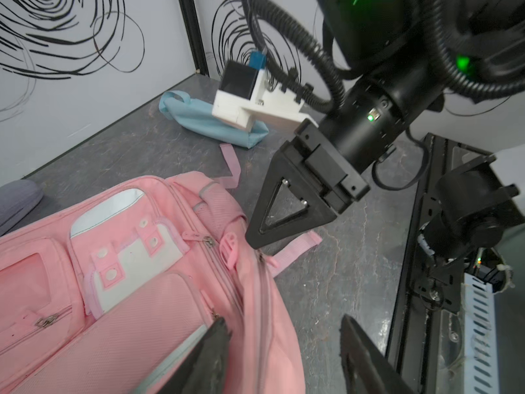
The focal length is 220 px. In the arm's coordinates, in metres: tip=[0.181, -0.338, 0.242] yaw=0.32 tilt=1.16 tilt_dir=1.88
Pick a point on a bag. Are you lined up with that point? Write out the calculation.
Bag: at (102, 289)
Spot straight below the gripper: (278, 363)
Error right in the image ~ -0.213 m
Error up in the image ~ 0.074 m
Image right, in the arm's axes = (cos(yaw), sin(yaw)) = (cos(0.32), sin(0.32)) = (0.949, 0.315)
Image up, in the arm's axes = (-sin(yaw), cos(yaw)) = (-0.315, 0.949)
Move = error right * image right + error up * image up = -0.213 * (0.949, 0.315) + 0.074 * (-0.315, 0.949) = (-0.225, 0.003) m
Target = tip + move = (0.181, -0.338) + (-0.225, 0.003) = (-0.044, -0.335) m
Length of the move = sqrt((-0.225)**2 + 0.003**2) = 0.225 m
Lined up (within 0.02 m)? 0.225 >= 0.02, so no
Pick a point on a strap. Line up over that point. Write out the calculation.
Strap: at (229, 158)
Spot straight below the gripper: (278, 363)
Error right in the image ~ -0.110 m
Error up in the image ~ 0.355 m
Image right, in the arm's axes = (cos(yaw), sin(yaw)) = (cos(0.32), sin(0.32)) = (0.949, 0.315)
Image up, in the arm's axes = (-sin(yaw), cos(yaw)) = (-0.315, 0.949)
Move = error right * image right + error up * image up = -0.110 * (0.949, 0.315) + 0.355 * (-0.315, 0.949) = (-0.216, 0.302) m
Target = tip + move = (0.181, -0.338) + (-0.216, 0.302) = (-0.035, -0.036) m
Length of the move = sqrt((-0.216)**2 + 0.302**2) = 0.371 m
Lined up already (within 0.02 m)? 0.371 >= 0.02, so no
